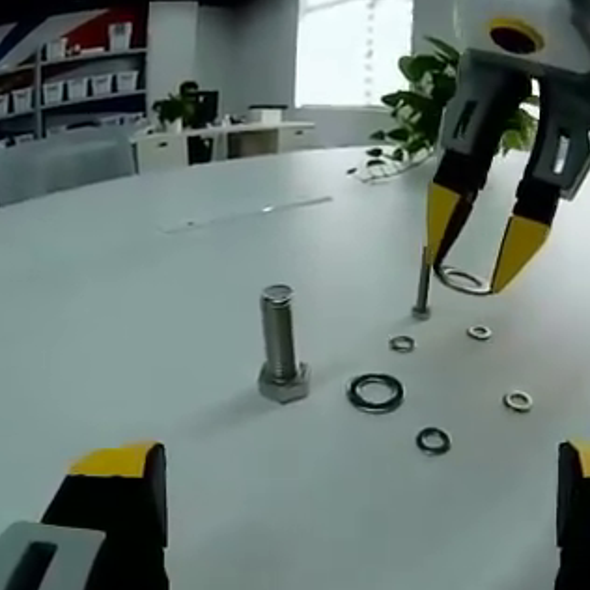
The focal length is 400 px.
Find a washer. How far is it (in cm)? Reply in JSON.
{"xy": [379, 379], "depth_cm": 24.6}
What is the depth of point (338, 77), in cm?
370.4
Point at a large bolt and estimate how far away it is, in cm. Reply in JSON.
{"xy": [284, 376], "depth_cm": 22.3}
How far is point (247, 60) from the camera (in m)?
4.90
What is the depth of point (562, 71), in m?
0.16
